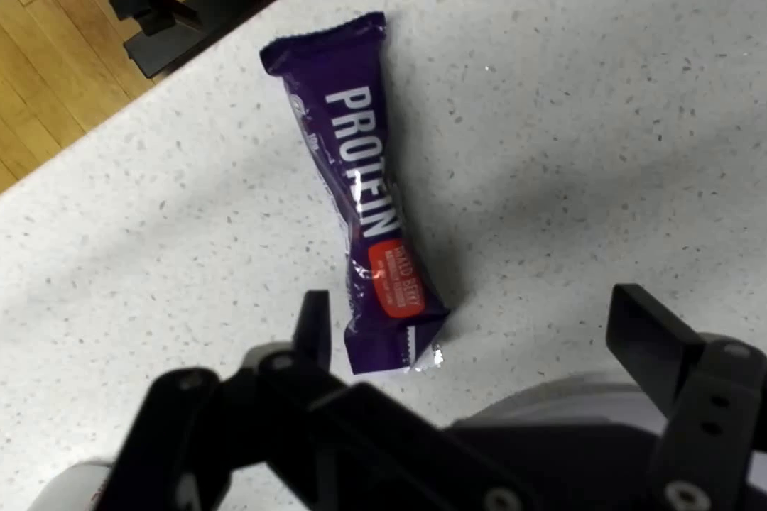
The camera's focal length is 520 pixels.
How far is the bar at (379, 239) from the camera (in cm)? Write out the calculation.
True span ≈ 14.2 cm
Edge pixels: (320, 31), (415, 364)
Apparent span = sqrt((415 - 320)^2 + (364 - 31)^2) = 346 px
Depth = focal length * true span / apparent span = 520 * 14.2 / 346 = 21.3 cm
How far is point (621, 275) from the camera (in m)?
0.25
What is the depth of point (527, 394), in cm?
26.5
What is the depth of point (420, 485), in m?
0.07
